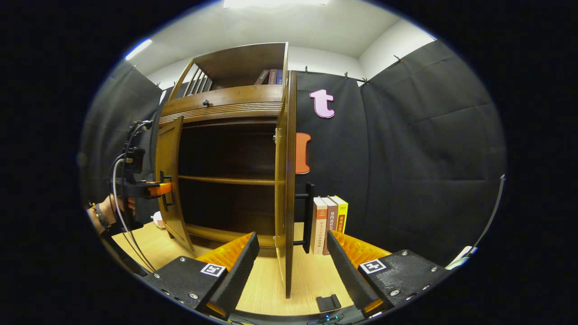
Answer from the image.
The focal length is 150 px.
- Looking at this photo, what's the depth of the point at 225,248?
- About 10.0 cm.
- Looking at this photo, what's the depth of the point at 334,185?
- About 102.6 cm.
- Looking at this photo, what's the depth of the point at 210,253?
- About 8.5 cm.
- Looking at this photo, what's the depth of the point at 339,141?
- About 103.5 cm.
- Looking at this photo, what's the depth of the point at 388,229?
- About 77.3 cm.
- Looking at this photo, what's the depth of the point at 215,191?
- About 83.2 cm.
